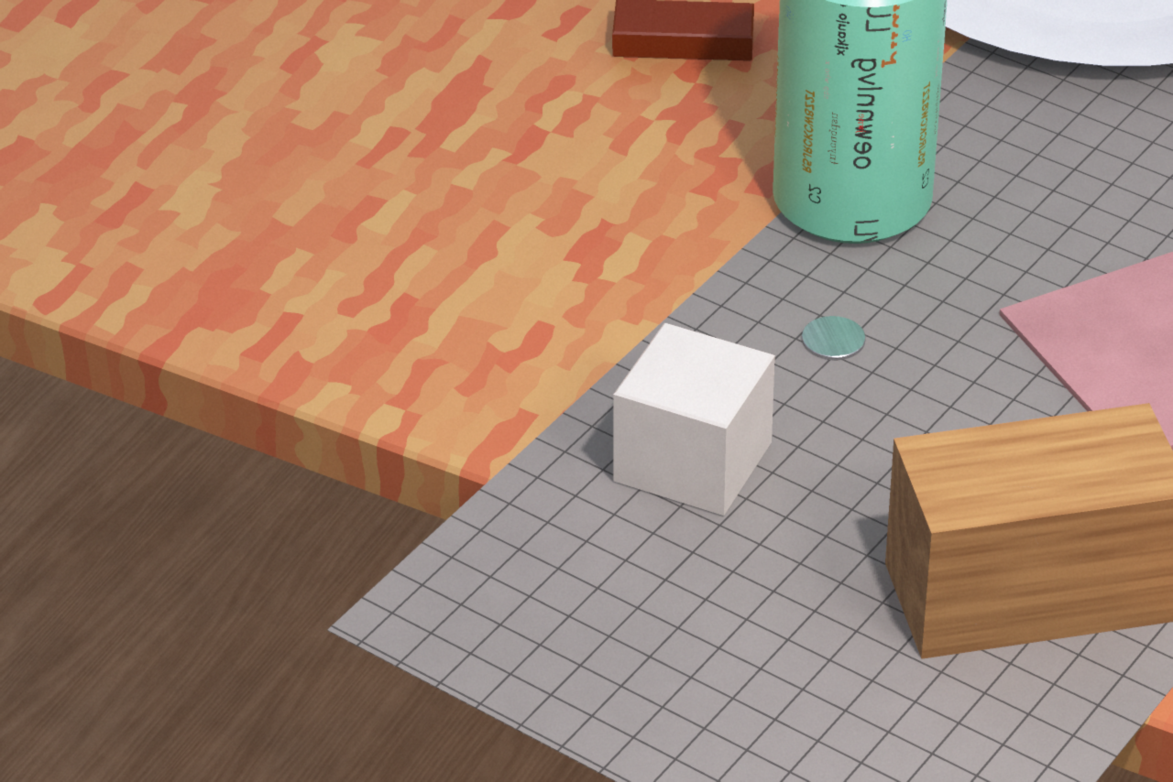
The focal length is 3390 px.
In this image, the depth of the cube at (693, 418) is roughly 1.22 m.
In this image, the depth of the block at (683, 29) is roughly 1.46 m.
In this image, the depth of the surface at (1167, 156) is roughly 1.41 m.
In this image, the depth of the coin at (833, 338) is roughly 1.32 m.
